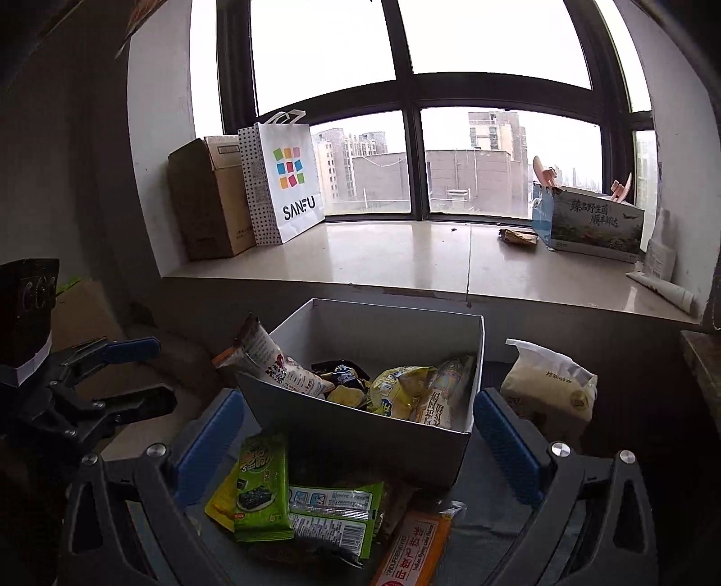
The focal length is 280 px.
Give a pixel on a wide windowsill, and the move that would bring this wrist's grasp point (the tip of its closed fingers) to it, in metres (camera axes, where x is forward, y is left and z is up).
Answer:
(406, 257), offset (0.456, -0.108, 0.154)

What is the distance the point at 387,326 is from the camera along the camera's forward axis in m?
0.44

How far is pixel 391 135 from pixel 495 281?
69.5 centimetres

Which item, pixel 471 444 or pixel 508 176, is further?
pixel 508 176

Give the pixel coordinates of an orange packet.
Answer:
(412, 550)

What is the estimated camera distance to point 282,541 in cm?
20.5

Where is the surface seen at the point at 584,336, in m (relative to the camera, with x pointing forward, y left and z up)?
(0.344, -0.382, -0.041)

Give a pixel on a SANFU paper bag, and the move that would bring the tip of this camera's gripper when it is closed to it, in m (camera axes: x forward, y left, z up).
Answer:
(284, 185), offset (0.681, 0.231, 0.445)

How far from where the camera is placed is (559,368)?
281 millimetres

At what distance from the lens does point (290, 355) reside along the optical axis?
437 millimetres

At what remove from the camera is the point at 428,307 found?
0.45 meters

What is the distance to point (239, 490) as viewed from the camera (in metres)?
0.25

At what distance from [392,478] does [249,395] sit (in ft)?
0.68

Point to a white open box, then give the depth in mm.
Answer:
(361,433), 266 mm

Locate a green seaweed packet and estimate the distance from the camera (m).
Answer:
(262, 487), 0.249 m

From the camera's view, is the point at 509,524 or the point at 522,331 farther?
the point at 522,331

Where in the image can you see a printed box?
[590, 223]

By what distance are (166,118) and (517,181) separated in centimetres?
122.8

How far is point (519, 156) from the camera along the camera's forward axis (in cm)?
68.9

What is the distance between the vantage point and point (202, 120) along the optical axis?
2.553 ft

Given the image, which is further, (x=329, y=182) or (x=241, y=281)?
(x=329, y=182)

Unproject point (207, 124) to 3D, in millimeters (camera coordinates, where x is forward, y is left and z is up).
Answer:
(812, 602, 761)

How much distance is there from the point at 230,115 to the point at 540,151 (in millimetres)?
1222
